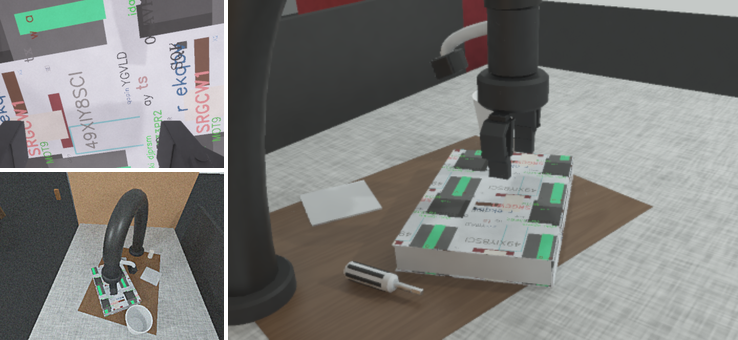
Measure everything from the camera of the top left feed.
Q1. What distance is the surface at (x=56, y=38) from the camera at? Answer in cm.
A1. About 12.6 cm.

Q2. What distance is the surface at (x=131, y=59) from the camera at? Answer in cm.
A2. About 13.3 cm.

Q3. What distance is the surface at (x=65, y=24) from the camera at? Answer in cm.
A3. About 12.3 cm.

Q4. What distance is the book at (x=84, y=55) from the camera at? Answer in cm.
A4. About 13.0 cm.

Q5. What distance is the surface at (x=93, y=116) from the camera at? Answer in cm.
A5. About 14.6 cm.

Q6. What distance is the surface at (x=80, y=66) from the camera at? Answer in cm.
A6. About 13.3 cm.

